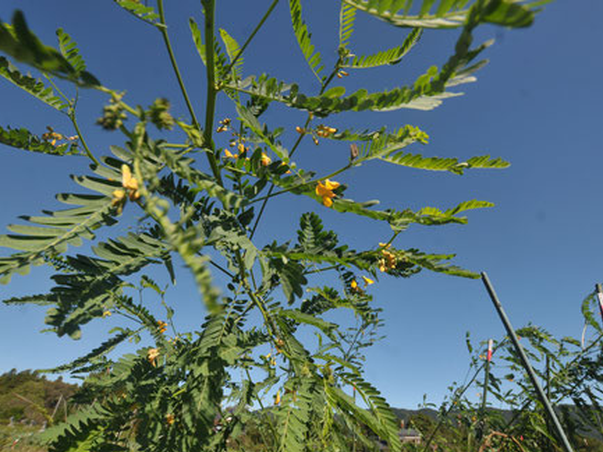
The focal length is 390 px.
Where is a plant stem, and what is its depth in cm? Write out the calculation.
Pixel: (81, 138)
Endpoints: (70, 113), (95, 163)
Size in the image = √((95 − 70)² + (163 − 113)²) = 56 px
Actual size ≈ 5.9 cm
Distance = focal length × actual size ÷ size in the image = 390 × 5.9 ÷ 56 = 41.1 cm
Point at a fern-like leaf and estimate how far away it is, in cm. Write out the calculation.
Pixel: (386, 53)
Endpoints: (343, 66), (421, 35)
Size in the image = √((421 − 343)² + (66 − 35)²) = 84 px
Actual size ≈ 8.9 cm
Distance = focal length × actual size ÷ size in the image = 390 × 8.9 ÷ 84 = 41.3 cm
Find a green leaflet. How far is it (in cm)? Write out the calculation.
Pixel: (386, 99)
Endpoints: (224, 85), (481, 66)
Size in the image = √((481 − 224)² + (85 − 66)²) = 258 px
Actual size ≈ 20.9 cm
Distance = focal length × actual size ÷ size in the image = 390 × 20.9 ÷ 258 = 31.6 cm
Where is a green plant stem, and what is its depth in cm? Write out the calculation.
Pixel: (293, 152)
Endpoints: (252, 237), (340, 60)
Size in the image = √((340 − 252)² + (237 − 60)²) = 198 px
Actual size ≈ 23.0 cm
Distance = focal length × actual size ÷ size in the image = 390 × 23.0 ÷ 198 = 45.3 cm
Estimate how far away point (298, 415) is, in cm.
39.2
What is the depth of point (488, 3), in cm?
20.8
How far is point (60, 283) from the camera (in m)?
0.306
